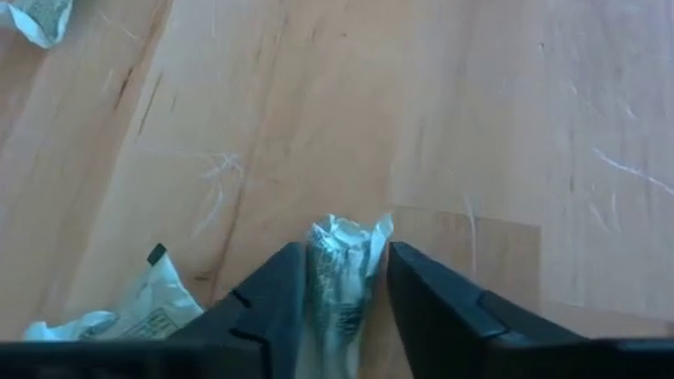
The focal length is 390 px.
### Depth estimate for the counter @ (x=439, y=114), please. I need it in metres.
0.119 metres.

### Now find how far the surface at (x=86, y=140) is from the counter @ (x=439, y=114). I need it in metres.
0.114 metres.

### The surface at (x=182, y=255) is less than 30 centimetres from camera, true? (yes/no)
Yes.

